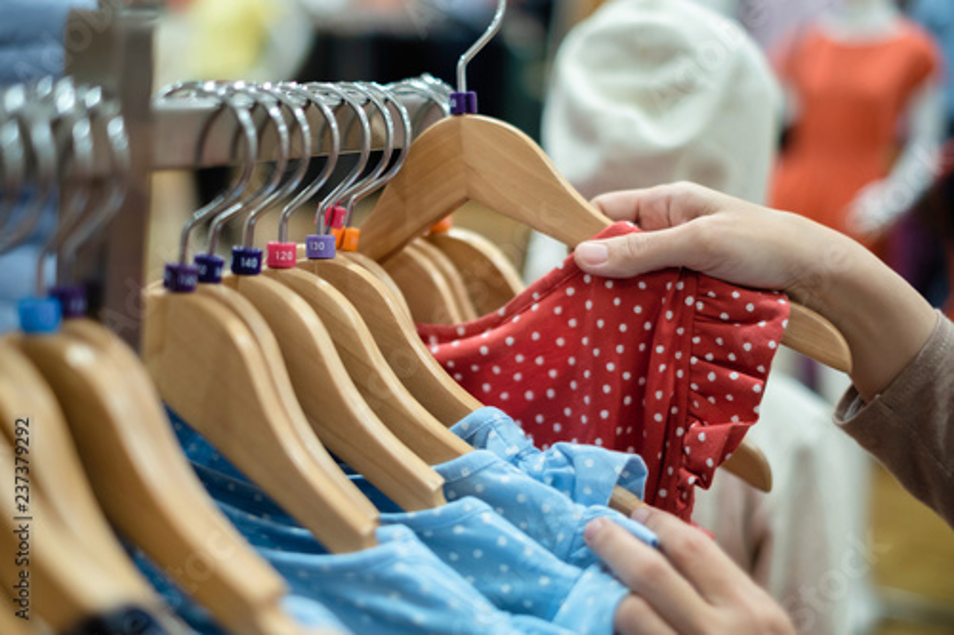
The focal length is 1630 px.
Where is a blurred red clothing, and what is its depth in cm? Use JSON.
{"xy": [846, 117], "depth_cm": 240.7}
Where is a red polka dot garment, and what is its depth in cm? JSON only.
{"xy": [624, 365], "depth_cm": 92.1}
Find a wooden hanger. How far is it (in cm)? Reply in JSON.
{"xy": [521, 199], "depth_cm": 92.4}
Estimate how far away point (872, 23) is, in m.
2.452
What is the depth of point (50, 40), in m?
1.166
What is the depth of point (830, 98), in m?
2.416
